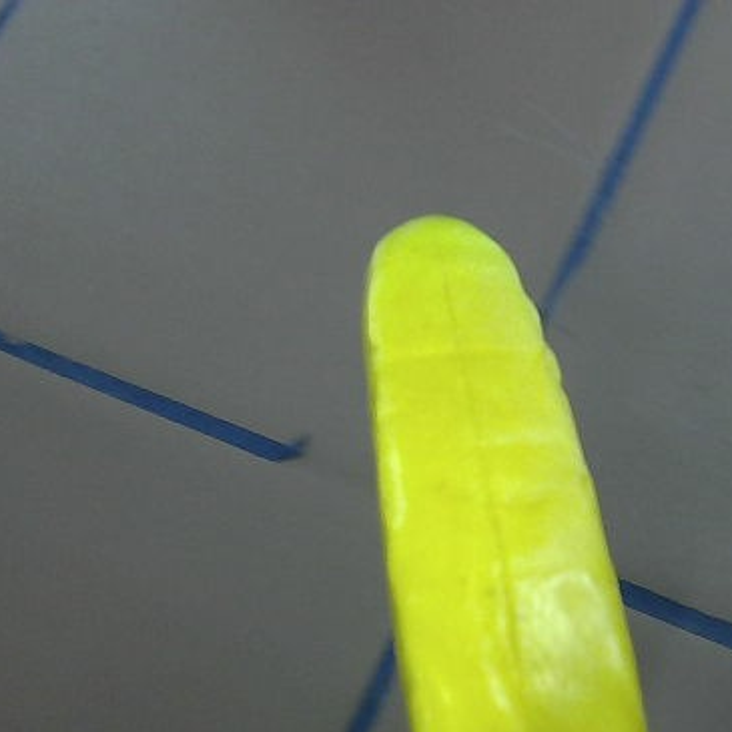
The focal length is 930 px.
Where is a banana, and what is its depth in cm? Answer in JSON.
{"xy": [520, 680], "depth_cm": 12.2}
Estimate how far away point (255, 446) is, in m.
0.452
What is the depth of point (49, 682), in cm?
43.1
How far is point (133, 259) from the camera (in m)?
0.500
